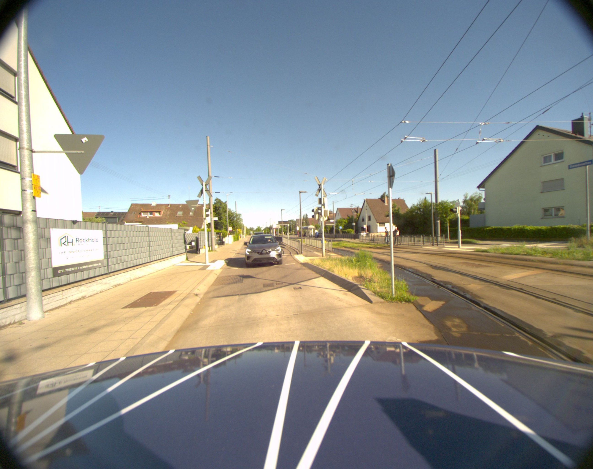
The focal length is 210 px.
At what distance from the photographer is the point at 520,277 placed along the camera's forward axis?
21.1 feet

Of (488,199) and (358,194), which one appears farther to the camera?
(488,199)

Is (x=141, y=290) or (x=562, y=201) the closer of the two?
(x=141, y=290)

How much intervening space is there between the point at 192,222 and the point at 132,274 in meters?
37.0

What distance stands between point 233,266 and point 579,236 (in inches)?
1025

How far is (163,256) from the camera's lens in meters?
9.69

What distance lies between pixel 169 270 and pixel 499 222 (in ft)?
115

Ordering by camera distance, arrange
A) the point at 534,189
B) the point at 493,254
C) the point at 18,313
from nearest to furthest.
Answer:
the point at 18,313 → the point at 493,254 → the point at 534,189

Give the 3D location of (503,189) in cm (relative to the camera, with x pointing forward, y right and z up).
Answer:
(2526, 2496, 580)

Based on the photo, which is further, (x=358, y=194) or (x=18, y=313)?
(x=358, y=194)

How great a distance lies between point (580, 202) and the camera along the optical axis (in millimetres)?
19646

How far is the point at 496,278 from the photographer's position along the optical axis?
6.36 m

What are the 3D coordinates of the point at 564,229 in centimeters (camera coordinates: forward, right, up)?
(1693, 2172, 62)

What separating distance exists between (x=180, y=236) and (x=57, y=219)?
209 inches

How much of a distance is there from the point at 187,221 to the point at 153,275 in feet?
118

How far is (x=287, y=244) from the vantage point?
81.0 feet

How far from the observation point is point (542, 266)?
7.78 m

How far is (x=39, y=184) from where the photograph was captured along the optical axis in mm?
9236

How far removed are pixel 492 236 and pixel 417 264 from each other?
1996cm

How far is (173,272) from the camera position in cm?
959

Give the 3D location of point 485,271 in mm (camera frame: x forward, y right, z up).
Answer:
(7405, 6683, -1214)

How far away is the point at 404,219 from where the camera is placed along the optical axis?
34.7 metres

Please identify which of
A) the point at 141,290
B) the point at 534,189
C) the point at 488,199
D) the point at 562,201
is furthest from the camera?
the point at 488,199
